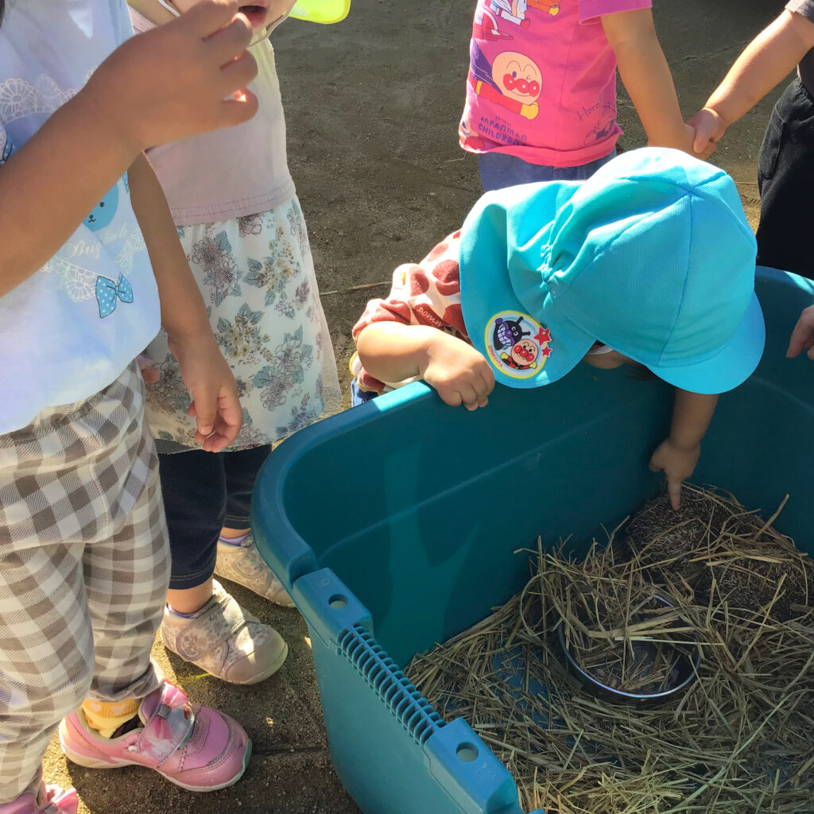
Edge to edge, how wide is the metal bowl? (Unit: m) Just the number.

0.12

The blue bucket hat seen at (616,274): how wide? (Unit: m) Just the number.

0.17

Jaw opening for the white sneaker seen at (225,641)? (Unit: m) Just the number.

0.08

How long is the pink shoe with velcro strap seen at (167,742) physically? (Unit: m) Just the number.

0.18

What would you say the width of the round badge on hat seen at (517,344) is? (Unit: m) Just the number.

0.06

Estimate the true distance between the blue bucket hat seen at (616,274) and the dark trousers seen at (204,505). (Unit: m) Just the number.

0.45

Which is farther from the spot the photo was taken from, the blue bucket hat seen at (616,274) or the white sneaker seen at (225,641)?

white sneaker

